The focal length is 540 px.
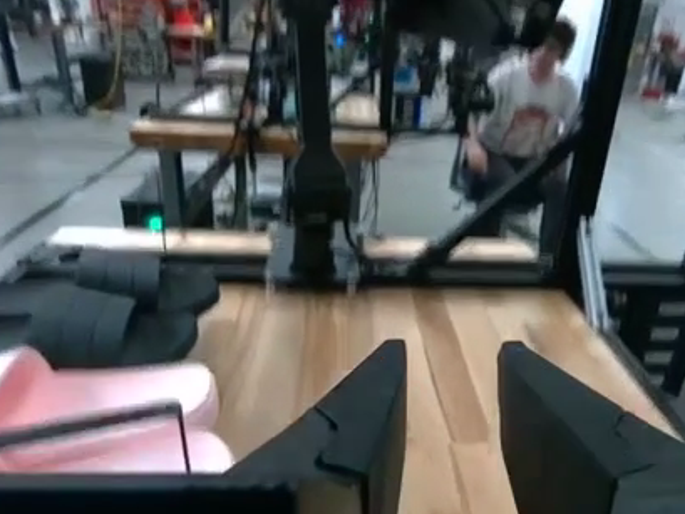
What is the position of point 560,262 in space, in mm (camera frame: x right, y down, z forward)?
(315, 7, 752)

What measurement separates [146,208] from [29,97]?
4060 millimetres

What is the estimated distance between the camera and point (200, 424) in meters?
0.40

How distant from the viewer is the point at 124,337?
495mm

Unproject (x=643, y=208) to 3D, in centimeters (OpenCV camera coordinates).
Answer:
(198.8, -32.4, 336.6)

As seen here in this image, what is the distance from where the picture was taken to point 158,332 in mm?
513

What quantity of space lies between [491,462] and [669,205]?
3.69m

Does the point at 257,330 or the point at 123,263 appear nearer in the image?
the point at 123,263

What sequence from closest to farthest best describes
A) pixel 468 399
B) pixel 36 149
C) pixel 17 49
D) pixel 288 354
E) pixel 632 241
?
pixel 468 399 < pixel 288 354 < pixel 632 241 < pixel 36 149 < pixel 17 49

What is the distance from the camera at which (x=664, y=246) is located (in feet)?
9.22

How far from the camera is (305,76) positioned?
643 mm

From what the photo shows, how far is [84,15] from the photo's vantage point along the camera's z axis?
5109mm

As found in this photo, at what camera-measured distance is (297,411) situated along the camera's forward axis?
522mm

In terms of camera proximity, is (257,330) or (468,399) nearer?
(468,399)

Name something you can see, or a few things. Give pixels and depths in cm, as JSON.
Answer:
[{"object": "pink slide", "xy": [22, 412], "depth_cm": 39.8}]

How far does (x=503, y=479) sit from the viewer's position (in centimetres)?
43.8

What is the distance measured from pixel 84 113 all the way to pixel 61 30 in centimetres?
76.7

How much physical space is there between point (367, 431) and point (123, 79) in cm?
586.3
